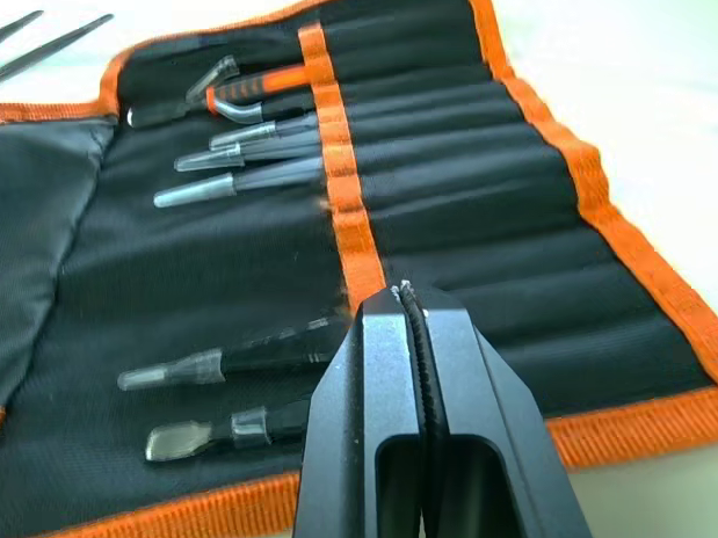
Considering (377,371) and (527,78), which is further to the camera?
(527,78)

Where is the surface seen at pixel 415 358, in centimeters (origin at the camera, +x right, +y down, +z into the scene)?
(0.9, 1.4, 7.1)

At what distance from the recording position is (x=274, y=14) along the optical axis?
0.206 m

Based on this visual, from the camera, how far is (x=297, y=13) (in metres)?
0.203

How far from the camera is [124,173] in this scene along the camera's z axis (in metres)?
0.168

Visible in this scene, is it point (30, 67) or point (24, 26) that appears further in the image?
point (24, 26)

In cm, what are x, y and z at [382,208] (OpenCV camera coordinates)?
(0.7, -1.8, 13.2)

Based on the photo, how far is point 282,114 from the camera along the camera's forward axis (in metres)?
0.177

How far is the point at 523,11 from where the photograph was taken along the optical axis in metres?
0.205

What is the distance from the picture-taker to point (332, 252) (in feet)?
0.413

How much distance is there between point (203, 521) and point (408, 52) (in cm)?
17.7

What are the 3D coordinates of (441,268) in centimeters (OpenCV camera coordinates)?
(2.2, 0.0, 12.1)

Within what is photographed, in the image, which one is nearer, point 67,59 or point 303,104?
point 303,104

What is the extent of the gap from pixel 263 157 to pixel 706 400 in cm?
14.1

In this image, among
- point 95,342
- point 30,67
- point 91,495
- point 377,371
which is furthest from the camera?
point 30,67

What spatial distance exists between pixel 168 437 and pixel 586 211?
12.1 cm

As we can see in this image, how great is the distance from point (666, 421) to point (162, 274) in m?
0.128

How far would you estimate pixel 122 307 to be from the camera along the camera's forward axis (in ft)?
0.412

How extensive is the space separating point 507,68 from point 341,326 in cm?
12.9

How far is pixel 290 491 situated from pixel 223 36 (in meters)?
0.190

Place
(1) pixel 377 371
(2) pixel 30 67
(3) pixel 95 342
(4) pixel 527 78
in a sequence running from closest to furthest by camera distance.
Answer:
1. (1) pixel 377 371
2. (3) pixel 95 342
3. (4) pixel 527 78
4. (2) pixel 30 67

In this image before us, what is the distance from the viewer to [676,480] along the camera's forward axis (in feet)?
0.278

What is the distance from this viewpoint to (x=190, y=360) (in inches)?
4.38
